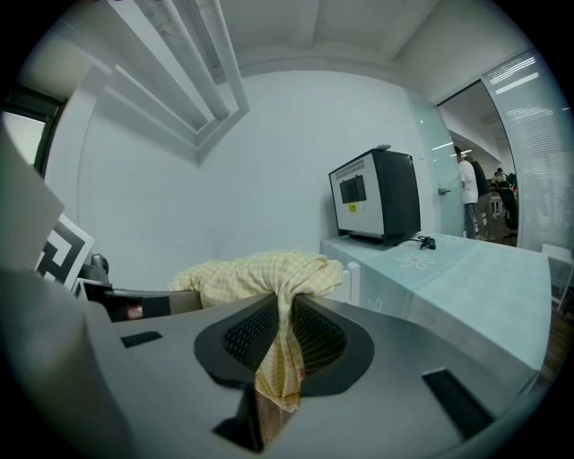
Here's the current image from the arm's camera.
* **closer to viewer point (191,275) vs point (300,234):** Point (191,275).
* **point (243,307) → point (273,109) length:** 1444 mm.
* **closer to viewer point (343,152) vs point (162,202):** Point (162,202).
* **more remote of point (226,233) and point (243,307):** Point (226,233).
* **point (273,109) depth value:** 980 mm.
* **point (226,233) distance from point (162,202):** 546 mm.
